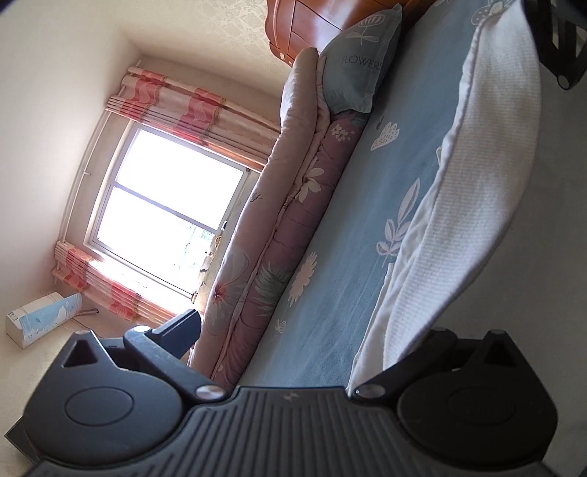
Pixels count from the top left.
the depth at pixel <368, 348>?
Roughly 13.0 centimeters from the viewpoint.

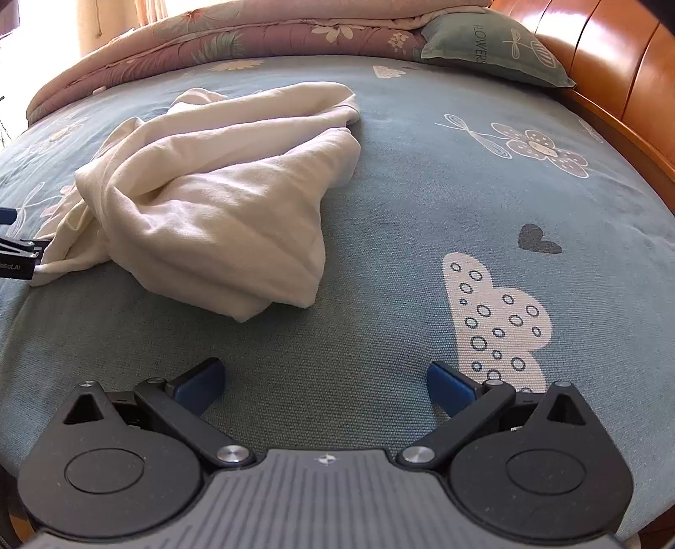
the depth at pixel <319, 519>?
Roughly 4.2 centimeters from the viewpoint.

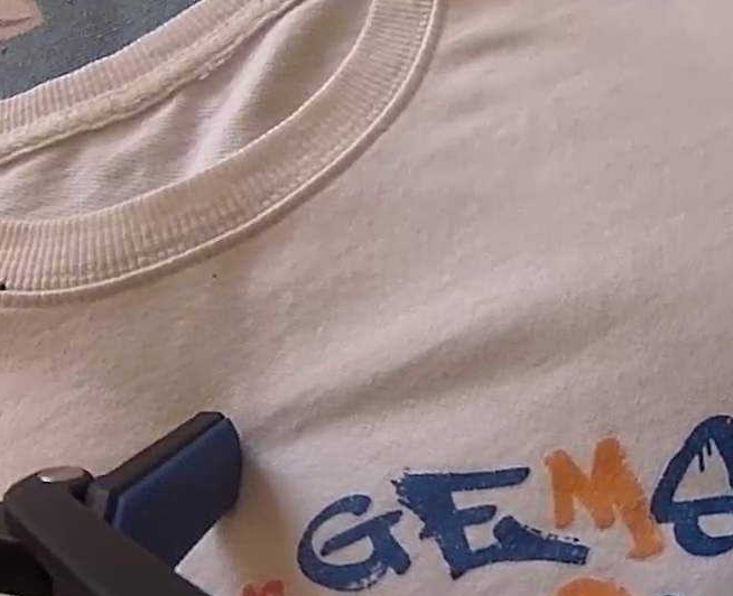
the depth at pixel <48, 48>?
Roughly 21.1 centimeters from the viewpoint.

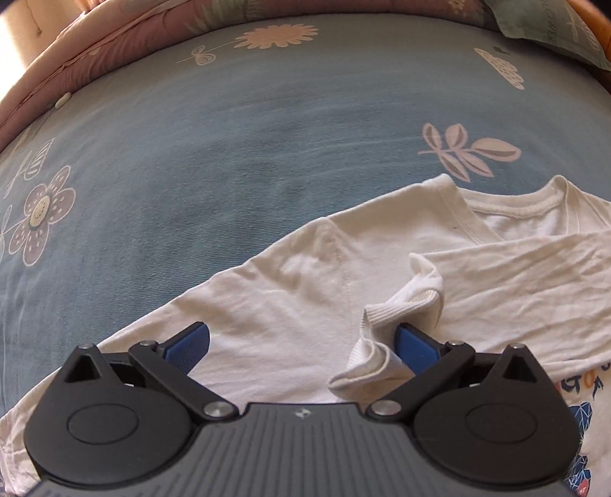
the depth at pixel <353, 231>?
Roughly 20.2 centimeters from the viewpoint.

